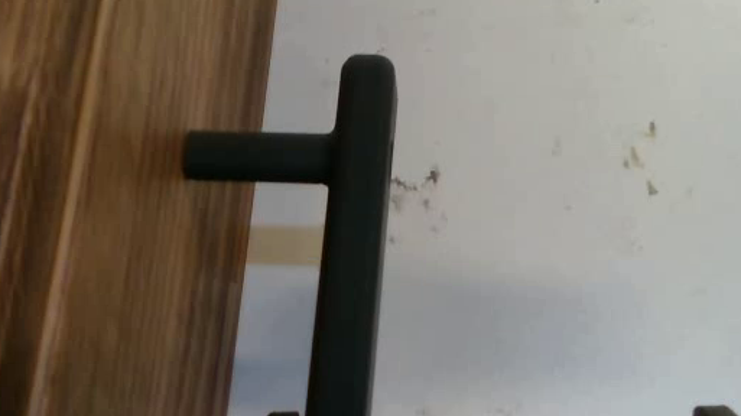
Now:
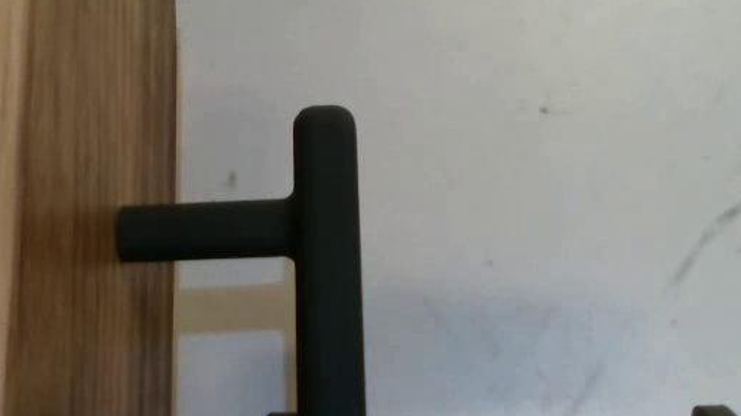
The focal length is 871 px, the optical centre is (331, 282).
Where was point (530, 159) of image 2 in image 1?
out of view
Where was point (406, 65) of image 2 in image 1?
out of view
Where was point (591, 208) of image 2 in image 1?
out of view
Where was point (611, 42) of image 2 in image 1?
out of view
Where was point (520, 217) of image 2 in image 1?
out of view
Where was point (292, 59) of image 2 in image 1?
[718, 17]
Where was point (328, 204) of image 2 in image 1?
moved
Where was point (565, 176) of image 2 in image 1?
out of view
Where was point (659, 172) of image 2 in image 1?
out of view
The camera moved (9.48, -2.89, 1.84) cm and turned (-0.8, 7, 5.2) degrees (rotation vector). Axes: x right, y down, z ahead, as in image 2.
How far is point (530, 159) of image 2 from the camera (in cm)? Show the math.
Match in image 1: out of view, so can't triangulate
Depth by eye: about 26.6 cm
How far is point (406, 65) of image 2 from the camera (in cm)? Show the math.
Match in image 1: out of view, so can't triangulate
Depth by eye: about 27.7 cm
